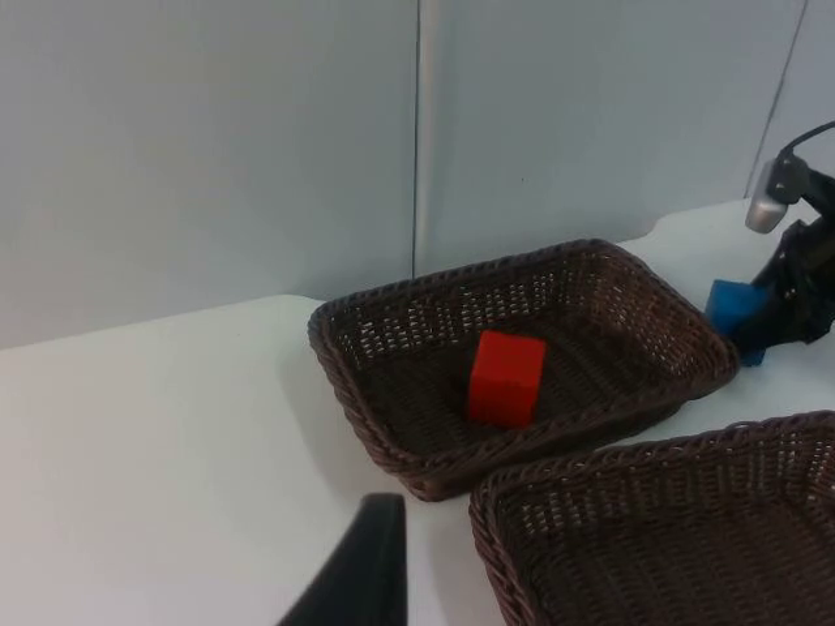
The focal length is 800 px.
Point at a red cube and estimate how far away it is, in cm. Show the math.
Location: (505, 377)
Endpoints: (497, 426), (513, 336)
Apparent size = √((513 - 497)² + (426 - 336)²) = 91 px
Real size ≈ 6.7 cm
Distance from the camera = focal length · real size / apparent size = 800 · 6.7 / 91 = 58.9 cm
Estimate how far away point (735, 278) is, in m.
0.785
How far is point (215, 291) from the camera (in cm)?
70.7
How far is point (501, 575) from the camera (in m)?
0.449
